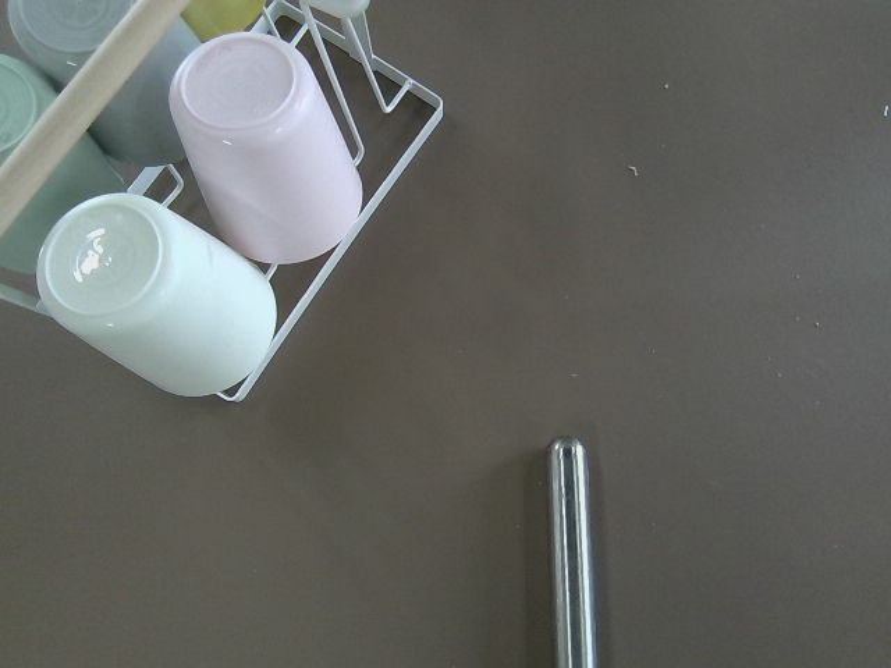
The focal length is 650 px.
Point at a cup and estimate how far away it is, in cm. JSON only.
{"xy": [134, 279], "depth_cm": 23.8}
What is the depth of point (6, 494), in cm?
38.6
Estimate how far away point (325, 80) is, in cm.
42.8
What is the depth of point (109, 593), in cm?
37.8
